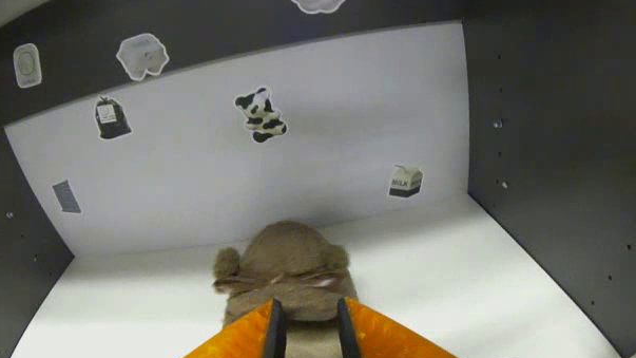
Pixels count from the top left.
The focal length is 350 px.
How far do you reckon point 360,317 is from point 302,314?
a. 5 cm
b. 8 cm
a
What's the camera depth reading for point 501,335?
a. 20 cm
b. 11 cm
a
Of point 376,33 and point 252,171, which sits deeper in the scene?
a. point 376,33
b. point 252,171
b
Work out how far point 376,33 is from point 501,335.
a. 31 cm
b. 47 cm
a
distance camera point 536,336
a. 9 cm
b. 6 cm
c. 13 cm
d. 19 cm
d
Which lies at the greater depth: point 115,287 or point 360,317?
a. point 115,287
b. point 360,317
a
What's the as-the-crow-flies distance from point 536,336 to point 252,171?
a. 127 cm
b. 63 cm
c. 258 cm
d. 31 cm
d
